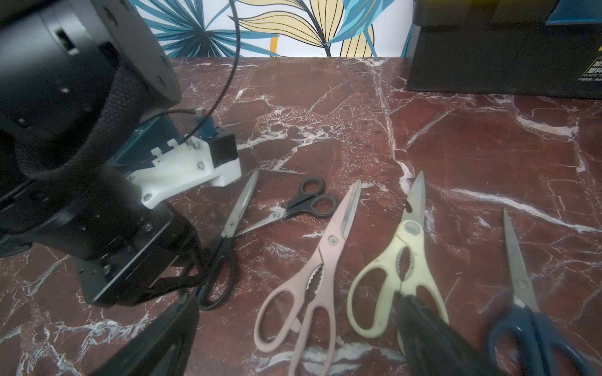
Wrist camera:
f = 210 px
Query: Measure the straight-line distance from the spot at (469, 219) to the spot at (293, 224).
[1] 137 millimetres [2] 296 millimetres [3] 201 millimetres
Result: 3
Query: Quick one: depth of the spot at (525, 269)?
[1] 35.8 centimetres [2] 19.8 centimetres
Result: 2
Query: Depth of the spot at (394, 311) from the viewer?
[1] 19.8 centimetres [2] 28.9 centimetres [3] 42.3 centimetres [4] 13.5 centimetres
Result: 1
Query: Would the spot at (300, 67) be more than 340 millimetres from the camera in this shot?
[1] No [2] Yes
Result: 2
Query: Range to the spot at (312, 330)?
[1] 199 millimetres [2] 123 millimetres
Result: 1
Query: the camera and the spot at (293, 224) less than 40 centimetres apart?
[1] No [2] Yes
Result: 2
